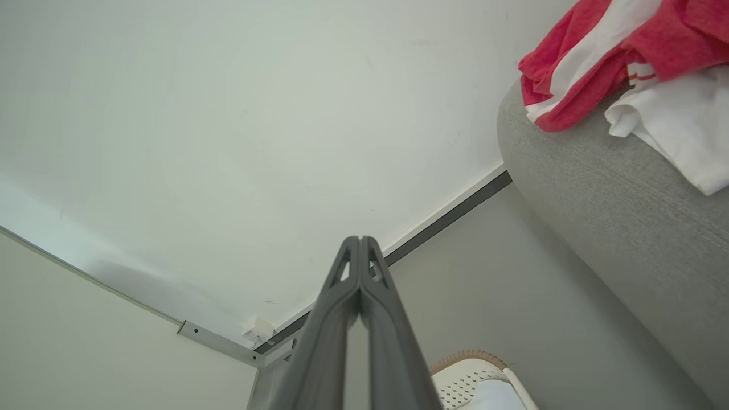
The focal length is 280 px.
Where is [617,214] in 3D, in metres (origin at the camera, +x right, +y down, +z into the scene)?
(0.214, -0.011, 0.228)

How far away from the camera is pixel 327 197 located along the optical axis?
78.2 cm

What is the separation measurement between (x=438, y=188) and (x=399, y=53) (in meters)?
0.35

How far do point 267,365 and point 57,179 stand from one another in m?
0.84

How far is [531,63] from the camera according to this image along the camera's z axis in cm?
26.6

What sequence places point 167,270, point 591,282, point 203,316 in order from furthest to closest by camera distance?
point 203,316
point 167,270
point 591,282

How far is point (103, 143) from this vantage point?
678mm

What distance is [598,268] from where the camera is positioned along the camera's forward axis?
0.32 meters

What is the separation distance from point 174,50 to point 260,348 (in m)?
1.00

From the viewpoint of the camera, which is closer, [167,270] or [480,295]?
[480,295]

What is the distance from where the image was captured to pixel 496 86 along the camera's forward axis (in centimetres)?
62.4

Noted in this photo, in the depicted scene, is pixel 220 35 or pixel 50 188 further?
pixel 50 188

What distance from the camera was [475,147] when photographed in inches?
27.85

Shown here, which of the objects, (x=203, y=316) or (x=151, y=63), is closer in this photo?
(x=151, y=63)

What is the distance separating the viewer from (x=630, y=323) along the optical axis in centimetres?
40.6

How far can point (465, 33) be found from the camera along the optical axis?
56.4 cm

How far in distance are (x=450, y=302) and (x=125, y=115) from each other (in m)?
0.90

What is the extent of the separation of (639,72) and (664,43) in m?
0.03

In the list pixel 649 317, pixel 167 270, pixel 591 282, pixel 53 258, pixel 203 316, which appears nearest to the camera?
pixel 649 317

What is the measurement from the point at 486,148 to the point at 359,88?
0.35 m

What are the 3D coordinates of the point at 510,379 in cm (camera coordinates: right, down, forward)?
(18.1, 18.8, 33.8)

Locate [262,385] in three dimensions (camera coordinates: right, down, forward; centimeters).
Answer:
(-35.7, 55.5, 96.9)

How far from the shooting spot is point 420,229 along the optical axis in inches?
32.77
